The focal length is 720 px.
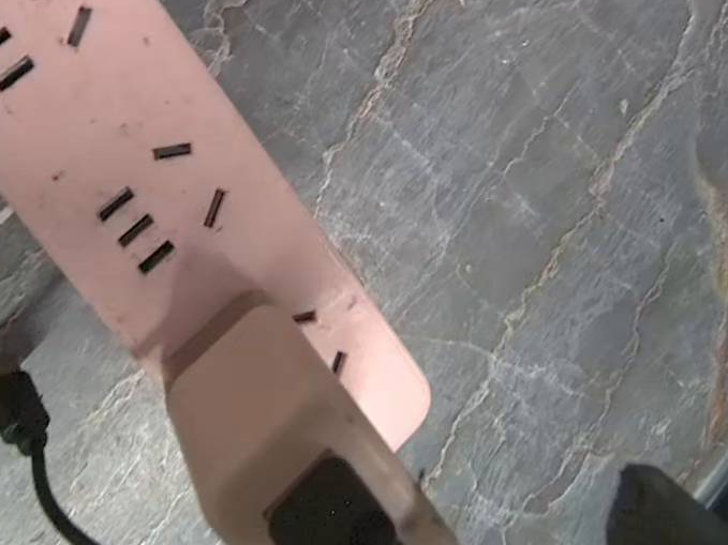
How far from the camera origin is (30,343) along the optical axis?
157 mm

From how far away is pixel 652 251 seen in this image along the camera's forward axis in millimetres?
223

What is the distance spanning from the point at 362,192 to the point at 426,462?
0.230 ft

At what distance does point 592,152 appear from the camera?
0.682 feet

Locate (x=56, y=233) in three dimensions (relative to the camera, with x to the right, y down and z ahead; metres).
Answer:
(-0.057, -0.007, 0.127)

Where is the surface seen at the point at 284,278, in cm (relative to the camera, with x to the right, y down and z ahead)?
(-1.7, 0.0, 14.8)

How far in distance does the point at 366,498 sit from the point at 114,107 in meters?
0.075

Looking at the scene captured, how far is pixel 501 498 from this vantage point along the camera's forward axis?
219mm

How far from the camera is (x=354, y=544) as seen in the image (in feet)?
0.317

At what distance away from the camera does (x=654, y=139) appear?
0.707 feet

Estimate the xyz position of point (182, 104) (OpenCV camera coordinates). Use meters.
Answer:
(-0.035, -0.030, 0.131)

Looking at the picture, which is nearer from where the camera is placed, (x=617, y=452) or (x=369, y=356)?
(x=369, y=356)

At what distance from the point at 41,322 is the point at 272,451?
3.08 inches

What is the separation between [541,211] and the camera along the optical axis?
0.673 feet

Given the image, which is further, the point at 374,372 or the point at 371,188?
the point at 371,188

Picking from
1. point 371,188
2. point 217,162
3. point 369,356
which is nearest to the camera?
point 217,162

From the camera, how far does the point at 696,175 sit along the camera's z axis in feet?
0.737

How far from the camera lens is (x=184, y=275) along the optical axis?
0.140m

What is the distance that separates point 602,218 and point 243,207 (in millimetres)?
115

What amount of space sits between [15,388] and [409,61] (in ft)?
0.380

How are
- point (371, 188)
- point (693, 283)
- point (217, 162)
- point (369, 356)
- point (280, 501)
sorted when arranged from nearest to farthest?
point (280, 501), point (217, 162), point (369, 356), point (371, 188), point (693, 283)

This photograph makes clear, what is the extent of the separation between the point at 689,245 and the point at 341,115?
116mm

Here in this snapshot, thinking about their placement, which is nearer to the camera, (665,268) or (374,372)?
(374,372)
